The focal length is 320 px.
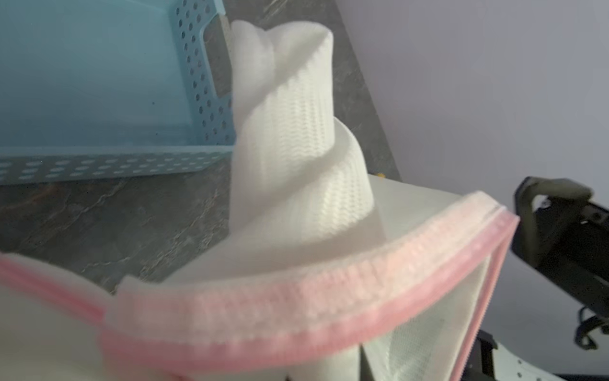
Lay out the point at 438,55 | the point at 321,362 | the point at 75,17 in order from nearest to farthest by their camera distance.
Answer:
the point at 321,362, the point at 75,17, the point at 438,55

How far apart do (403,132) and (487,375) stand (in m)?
0.46

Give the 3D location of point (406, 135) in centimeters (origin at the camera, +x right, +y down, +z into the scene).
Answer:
(23.0, -11.7, 70.7)

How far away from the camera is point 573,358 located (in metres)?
0.60

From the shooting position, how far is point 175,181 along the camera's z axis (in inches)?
13.44

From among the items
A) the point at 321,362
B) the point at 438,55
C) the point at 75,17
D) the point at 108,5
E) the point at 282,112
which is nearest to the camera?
the point at 321,362

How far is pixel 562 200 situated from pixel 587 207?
0.02 meters

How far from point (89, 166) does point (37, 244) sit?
67 mm

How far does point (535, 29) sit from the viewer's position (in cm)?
53.2

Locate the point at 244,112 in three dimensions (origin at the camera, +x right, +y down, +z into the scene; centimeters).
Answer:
(-1.8, -2.2, 9.7)

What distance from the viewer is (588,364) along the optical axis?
1.925 ft

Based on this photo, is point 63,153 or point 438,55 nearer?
point 63,153

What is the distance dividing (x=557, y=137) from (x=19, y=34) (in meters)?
0.73

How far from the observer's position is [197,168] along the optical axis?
348 mm

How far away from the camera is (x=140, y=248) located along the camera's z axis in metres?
0.30

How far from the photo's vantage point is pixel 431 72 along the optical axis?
65.1cm

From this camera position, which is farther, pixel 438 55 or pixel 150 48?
pixel 438 55

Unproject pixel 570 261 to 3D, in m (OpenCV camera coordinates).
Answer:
(0.172, 0.042, 0.202)

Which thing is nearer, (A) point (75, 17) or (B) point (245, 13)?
(A) point (75, 17)

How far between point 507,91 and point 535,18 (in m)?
0.12

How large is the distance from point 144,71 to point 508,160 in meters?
0.61

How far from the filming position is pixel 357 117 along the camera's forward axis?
0.65 metres

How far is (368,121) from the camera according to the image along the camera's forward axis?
674 mm
